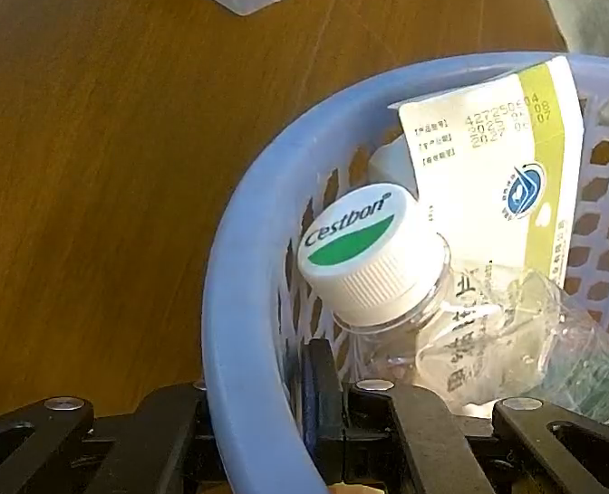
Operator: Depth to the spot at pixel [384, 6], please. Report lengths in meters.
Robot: Roughly 0.409 meters from the viewpoint.
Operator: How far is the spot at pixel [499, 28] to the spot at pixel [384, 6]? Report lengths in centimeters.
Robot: Close to 17.8 centimeters.
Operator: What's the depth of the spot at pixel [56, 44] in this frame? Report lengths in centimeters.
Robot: Its depth is about 23.5 centimeters.
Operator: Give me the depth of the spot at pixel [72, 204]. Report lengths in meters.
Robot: Roughly 0.231 meters from the viewpoint.
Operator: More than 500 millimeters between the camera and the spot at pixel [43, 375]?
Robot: no
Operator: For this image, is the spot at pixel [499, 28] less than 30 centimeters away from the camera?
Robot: no
